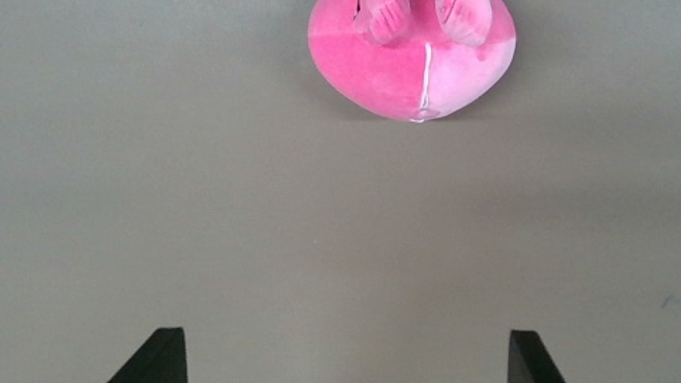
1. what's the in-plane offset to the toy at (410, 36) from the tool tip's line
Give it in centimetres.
3 right, 13 up
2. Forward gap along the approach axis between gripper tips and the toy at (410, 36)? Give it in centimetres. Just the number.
29
